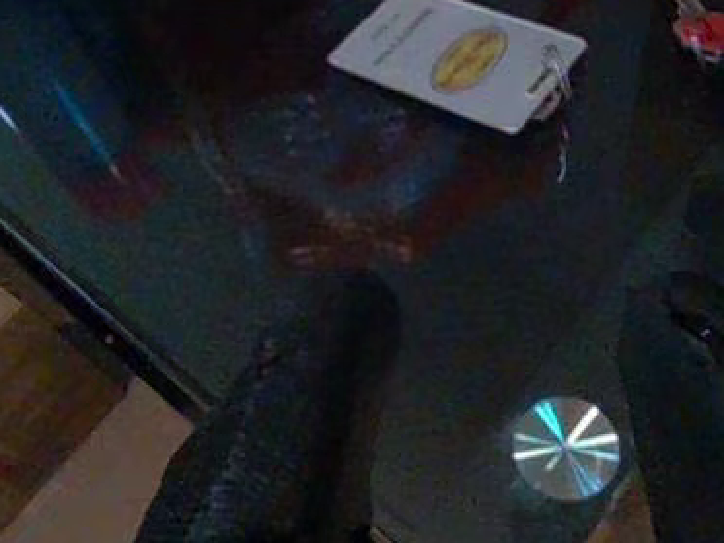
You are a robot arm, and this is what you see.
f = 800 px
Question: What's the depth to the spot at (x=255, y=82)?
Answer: Approximately 30.3 centimeters.

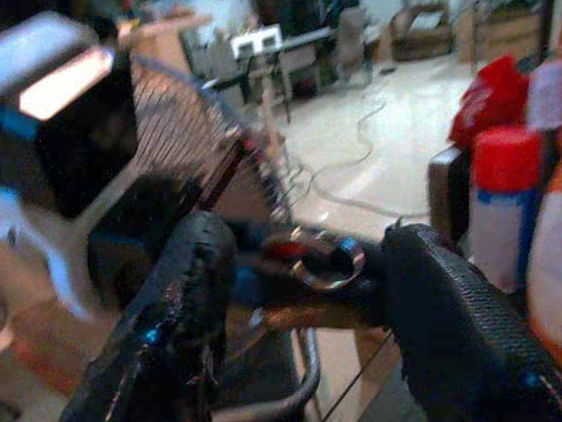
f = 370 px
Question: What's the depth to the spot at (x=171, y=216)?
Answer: Approximately 12.9 centimeters.

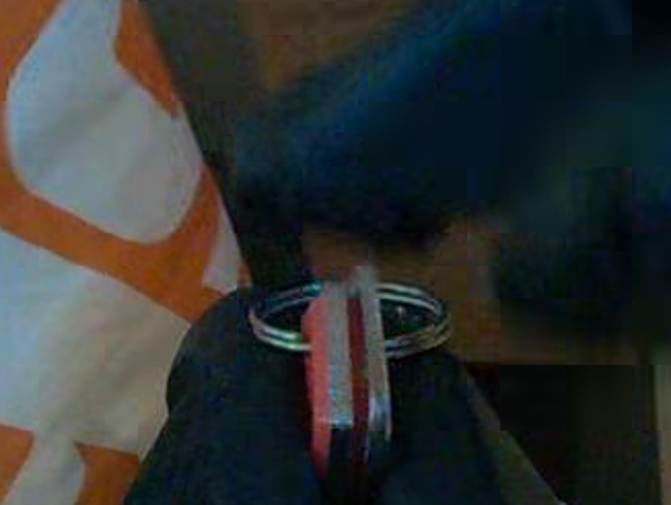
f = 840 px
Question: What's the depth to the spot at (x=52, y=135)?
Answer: Approximately 32.0 centimeters.

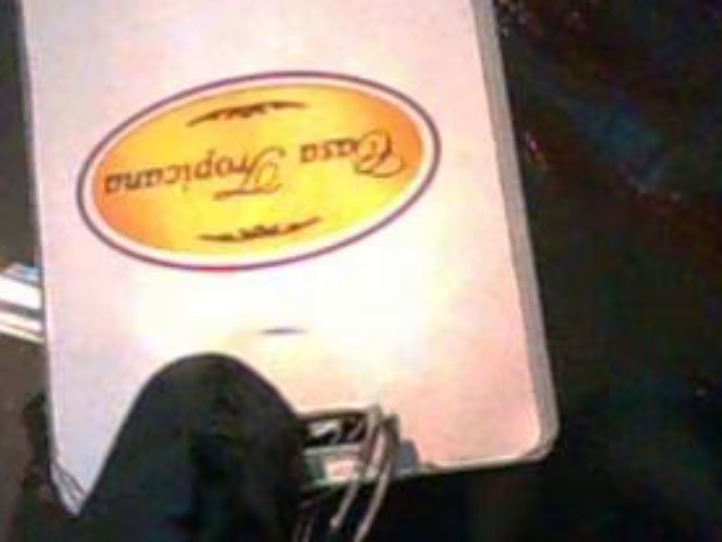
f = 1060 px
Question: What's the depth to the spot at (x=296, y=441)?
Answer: Approximately 10.8 centimeters.

